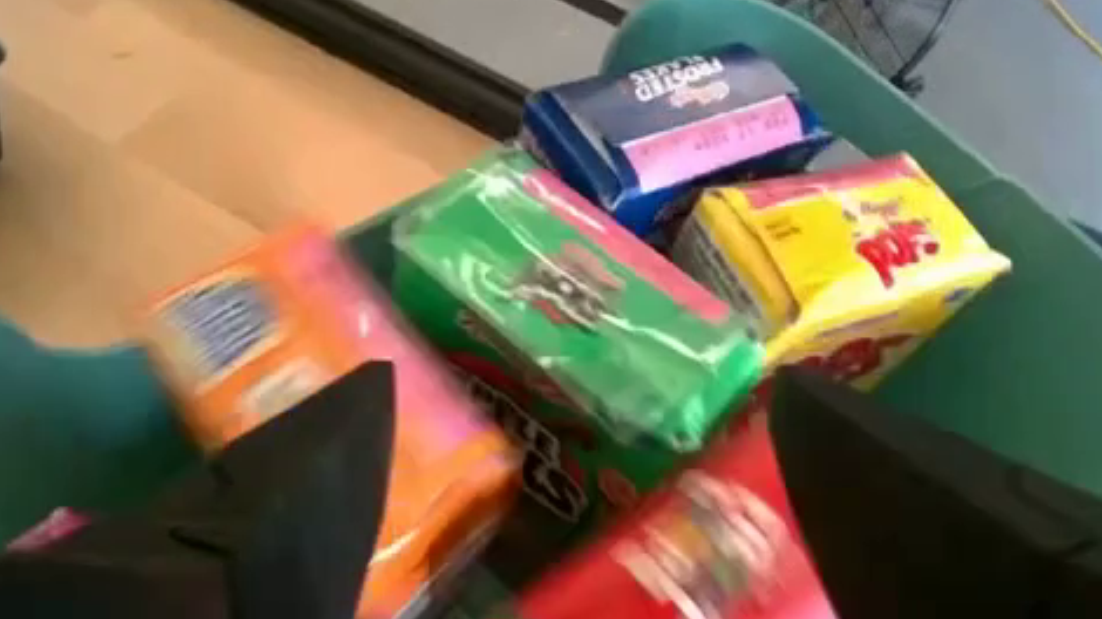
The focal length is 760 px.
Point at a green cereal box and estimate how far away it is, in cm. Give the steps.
Position in the image: (599, 350)
Opposite edges: (446, 184), (681, 458)
Apparent size = √((681 - 446)² + (458 - 184)²) = 361 px
True size ≈ 7.8 cm
Distance from the camera = focal length × true size / apparent size = 760 × 7.8 / 361 = 16.4 cm
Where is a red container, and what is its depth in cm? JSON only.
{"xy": [681, 610], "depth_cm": 13.2}
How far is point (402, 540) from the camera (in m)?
0.14
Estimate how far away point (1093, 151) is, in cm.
181.2
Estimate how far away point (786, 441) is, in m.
0.10
